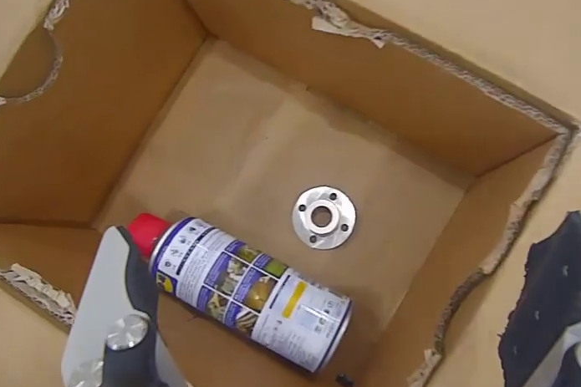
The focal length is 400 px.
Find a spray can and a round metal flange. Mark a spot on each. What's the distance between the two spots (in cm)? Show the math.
Spray can: pixel (252, 292), depth ≈ 29.5 cm
Round metal flange: pixel (323, 217), depth ≈ 35.9 cm
Difference across the image ≈ 7.3 cm
Depth difference = 35.9 - 29.5 = 6.4 cm
Straight-line distance = √(difference across the image² + depth difference²) = √(7.3² + 6.4²) = 9.7 cm
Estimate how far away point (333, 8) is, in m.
0.22
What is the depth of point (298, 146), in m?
0.37
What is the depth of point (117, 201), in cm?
36.8
